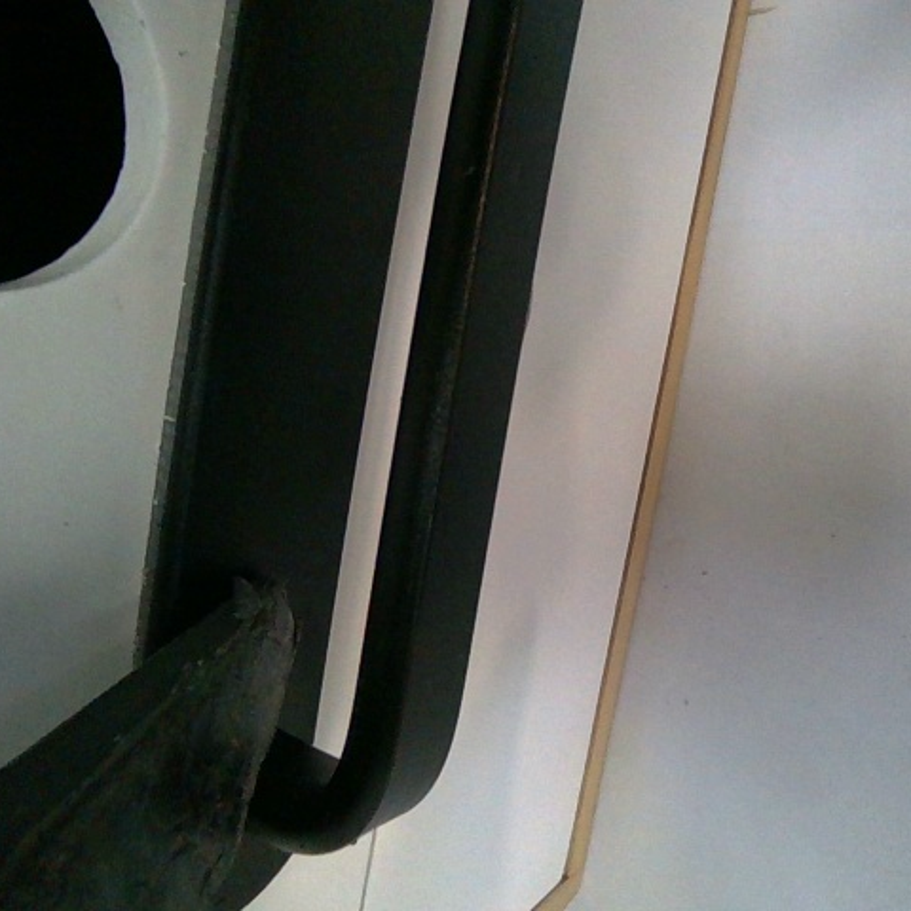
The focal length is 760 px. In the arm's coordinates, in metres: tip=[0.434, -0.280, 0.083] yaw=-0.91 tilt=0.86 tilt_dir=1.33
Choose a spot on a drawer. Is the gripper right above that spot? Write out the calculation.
Drawer: at (31, 477)
Going straight down, the gripper lands at: (834, 581)
Gap right in the picture ≈ -0.039 m
Gap up in the picture ≈ 0.014 m
Picture right, in the arm's axes = (cos(yaw), sin(yaw)) = (cos(-0.91), sin(-0.91)) = (0.614, -0.790)
Picture up, in the arm's axes = (-sin(yaw), cos(yaw)) = (0.790, 0.614)
Move = gap right * picture right + gap up * picture up = -0.039 * (0.614, -0.790) + 0.014 * (0.790, 0.614) = (-0.013, 0.039) m
Goal = tip + move = (0.434, -0.280) + (-0.013, 0.039) = (0.421, -0.241) m
Length of the move = sqrt((-0.013)^2 + 0.039^2) = 0.041 m
Lined up (within 0.02 m)? 0.041 >= 0.02, so no
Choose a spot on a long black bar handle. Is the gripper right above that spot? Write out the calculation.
Long black bar handle: at (431, 437)
Going straight down, the gripper lands at: (834, 581)
Gap right in the picture ≈ -0.004 m
Gap up in the picture ≈ 0.019 m
Picture right, in the arm's axes = (cos(yaw), sin(yaw)) = (cos(-0.91), sin(-0.91)) = (0.614, -0.790)
Picture up, in the arm's axes = (-sin(yaw), cos(yaw)) = (0.790, 0.614)
Move = gap right * picture right + gap up * picture up = -0.004 * (0.614, -0.790) + 0.019 * (0.790, 0.614) = (0.013, 0.015) m
Goal = tip + move = (0.434, -0.280) + (0.013, 0.015) = (0.447, -0.265) m
Length of the move = sqrt(0.013^2 + 0.015^2) = 0.01985 m
Lined up (within 0.02 m)? 0.01985 < 0.02, so yes
